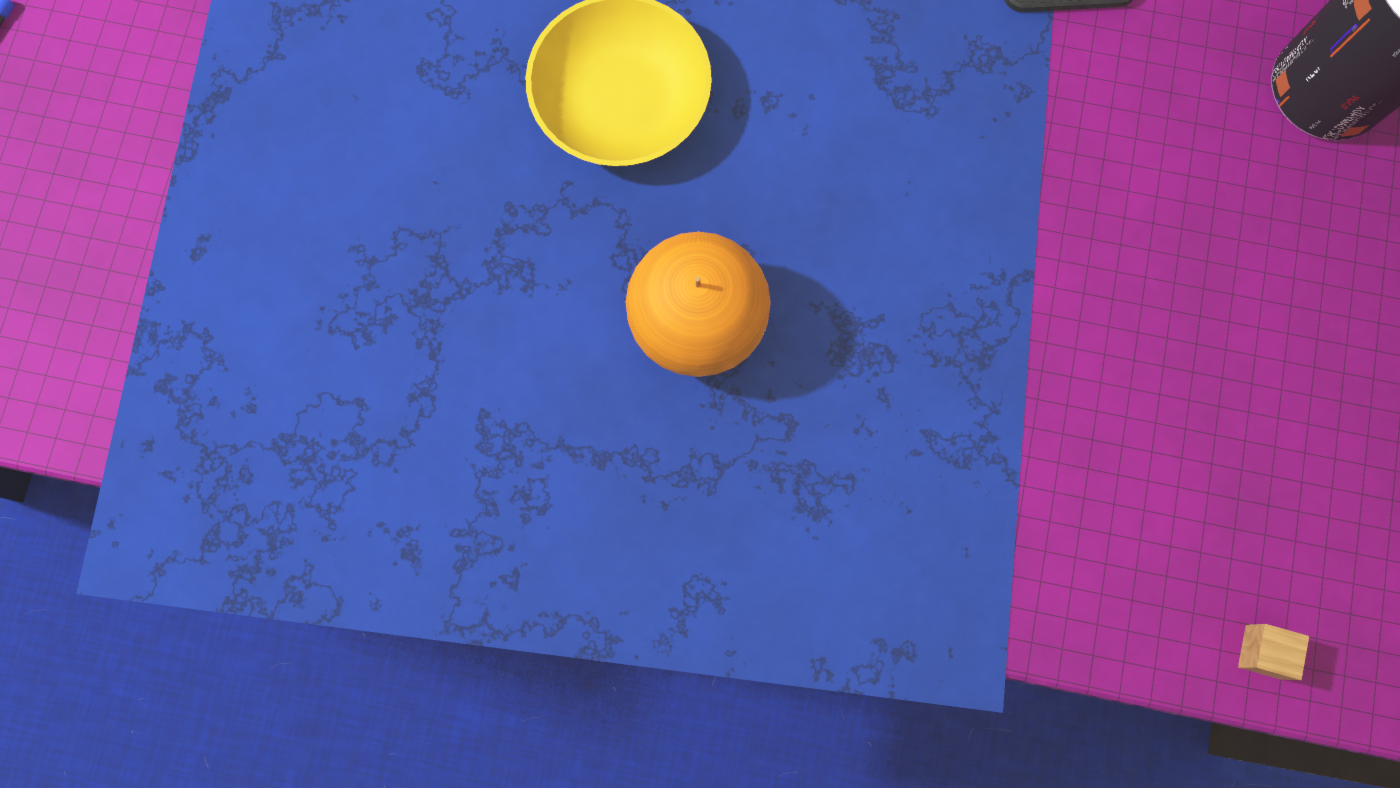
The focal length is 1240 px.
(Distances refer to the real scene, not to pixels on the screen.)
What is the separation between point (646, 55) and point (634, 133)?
0.048 metres

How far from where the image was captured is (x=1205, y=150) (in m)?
0.695

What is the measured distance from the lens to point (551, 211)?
2.257 feet

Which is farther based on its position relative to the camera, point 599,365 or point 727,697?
point 727,697

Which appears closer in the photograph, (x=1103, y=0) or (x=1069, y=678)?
(x=1069, y=678)

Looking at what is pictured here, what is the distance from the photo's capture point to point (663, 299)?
609mm

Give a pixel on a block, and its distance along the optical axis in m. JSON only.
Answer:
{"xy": [1273, 651], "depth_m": 0.616}

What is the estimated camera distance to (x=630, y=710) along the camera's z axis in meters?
1.346

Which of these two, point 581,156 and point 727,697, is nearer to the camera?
point 581,156

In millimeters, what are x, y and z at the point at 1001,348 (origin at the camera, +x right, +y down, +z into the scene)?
(163, -25, 671)

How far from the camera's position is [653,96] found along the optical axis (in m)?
0.698

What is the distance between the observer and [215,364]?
2.199 ft

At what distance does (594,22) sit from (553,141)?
79mm

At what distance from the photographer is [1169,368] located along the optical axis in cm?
66.9

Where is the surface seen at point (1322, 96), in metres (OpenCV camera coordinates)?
(0.331, -0.158, 0.660)

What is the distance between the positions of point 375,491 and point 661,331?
0.178 metres

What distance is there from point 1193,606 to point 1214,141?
0.852ft

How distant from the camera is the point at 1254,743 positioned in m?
1.231
